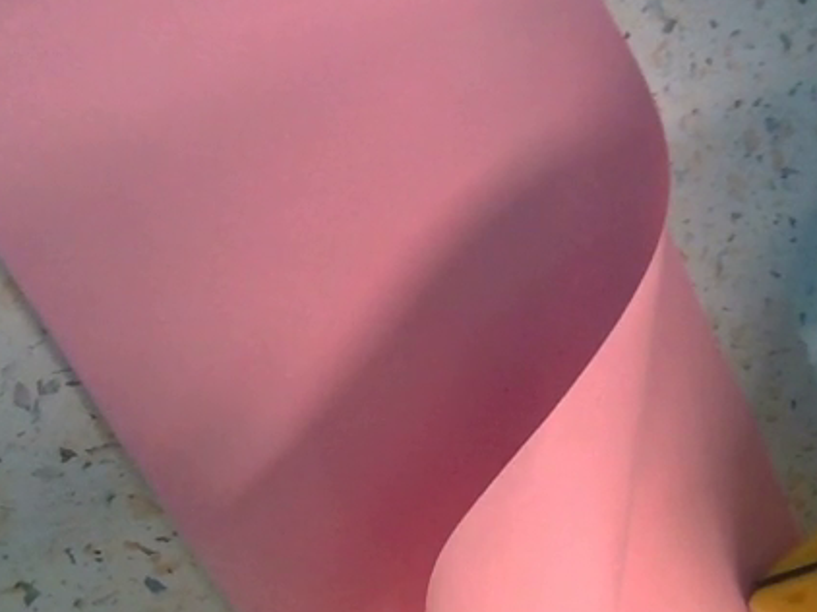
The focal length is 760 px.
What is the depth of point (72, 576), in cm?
10.8
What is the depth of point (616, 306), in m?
0.13
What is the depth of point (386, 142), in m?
0.12
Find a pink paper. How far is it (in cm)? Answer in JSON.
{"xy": [328, 210], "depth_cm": 11.6}
